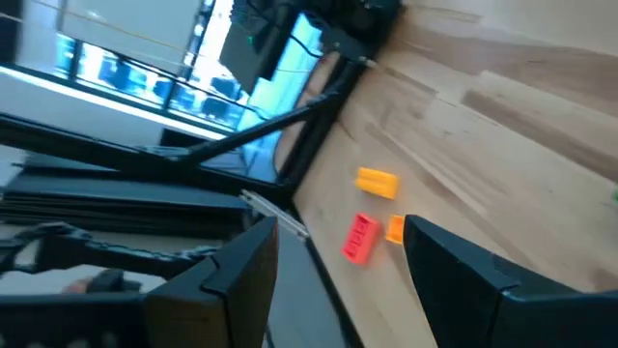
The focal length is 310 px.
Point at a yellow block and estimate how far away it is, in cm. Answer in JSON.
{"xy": [396, 223], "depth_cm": 38.6}
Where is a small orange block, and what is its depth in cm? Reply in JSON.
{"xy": [377, 182], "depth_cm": 43.2}
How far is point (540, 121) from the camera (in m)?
0.30
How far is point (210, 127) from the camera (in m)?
3.37
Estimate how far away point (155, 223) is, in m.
2.60
